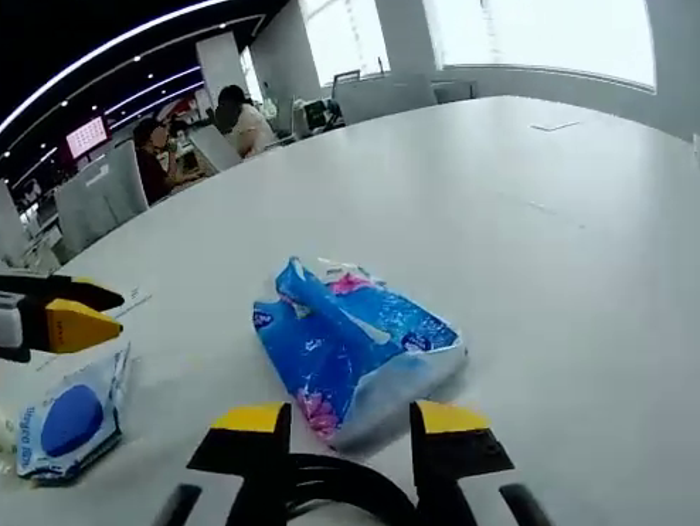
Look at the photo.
### Can you tell how far the blue tissue pack at pixel (354, 345) is from the camera in mm? A rough figure will do. Answer in JSON.
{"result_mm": 154}

### Estimate the distance from the camera to the black tape roll at pixel (333, 519). Use mm. A rough figure will do. Answer in JSON.
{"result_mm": 115}

### Judging by depth only, is the white table at pixel (574, 236) nearer to the viewer than the point at (384, 427)? Answer in JSON.
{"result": false}

### For the point at (411, 102) and the point at (581, 326), which is farther from the camera? Answer in JSON.
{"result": "point at (411, 102)"}

### Which sits closer to the camera, the point at (465, 401) or the point at (424, 316), in this frame? Answer in JSON.
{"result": "point at (465, 401)"}

